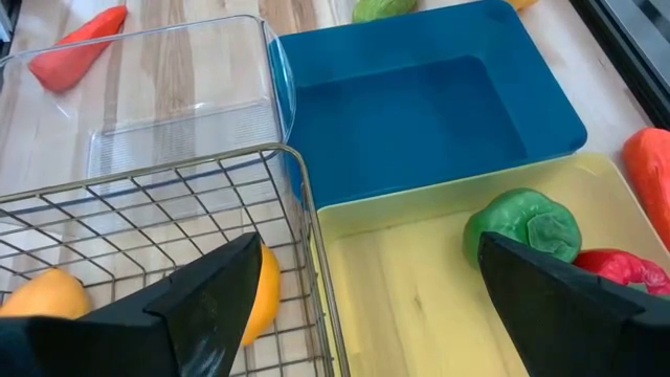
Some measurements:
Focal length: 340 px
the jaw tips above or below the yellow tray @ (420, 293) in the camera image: above
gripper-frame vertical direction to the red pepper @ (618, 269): down
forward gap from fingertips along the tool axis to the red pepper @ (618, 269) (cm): 9.9
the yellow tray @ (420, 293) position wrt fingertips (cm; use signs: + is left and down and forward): [-6.3, +13.6, +15.3]
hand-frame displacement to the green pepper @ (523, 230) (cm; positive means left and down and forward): [-12.5, +5.8, +12.3]
